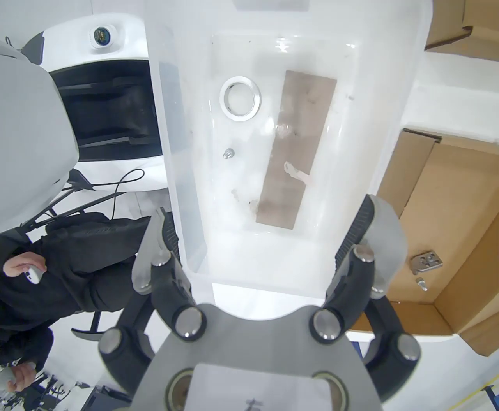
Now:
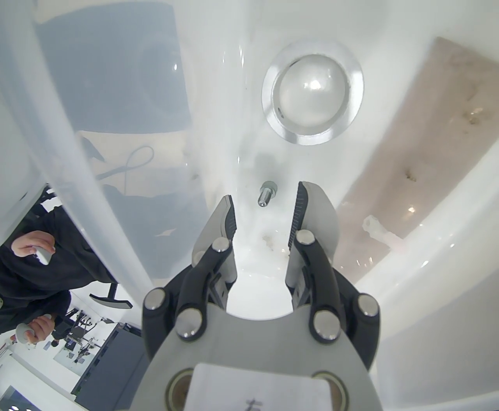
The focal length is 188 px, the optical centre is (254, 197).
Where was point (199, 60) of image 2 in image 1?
[189, 87]
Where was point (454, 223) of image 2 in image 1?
[330, 159]
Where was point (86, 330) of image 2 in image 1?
[59, 399]
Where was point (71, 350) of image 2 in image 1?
out of view
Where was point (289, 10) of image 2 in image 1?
[226, 65]
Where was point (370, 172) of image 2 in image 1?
[277, 134]
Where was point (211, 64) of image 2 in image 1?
[195, 89]
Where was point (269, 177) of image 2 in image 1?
[228, 145]
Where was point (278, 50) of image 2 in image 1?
[224, 81]
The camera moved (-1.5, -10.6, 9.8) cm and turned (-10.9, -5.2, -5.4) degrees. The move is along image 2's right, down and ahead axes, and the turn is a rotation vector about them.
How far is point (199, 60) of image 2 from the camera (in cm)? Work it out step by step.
Match in image 1: (189, 87)
Lens distortion: too large to triangulate
Depth by eye ≈ 10.2 cm
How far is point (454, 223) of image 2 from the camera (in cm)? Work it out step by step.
Match in image 1: (330, 159)
Lens distortion: too large to triangulate
Depth by eye ≈ 13.0 cm
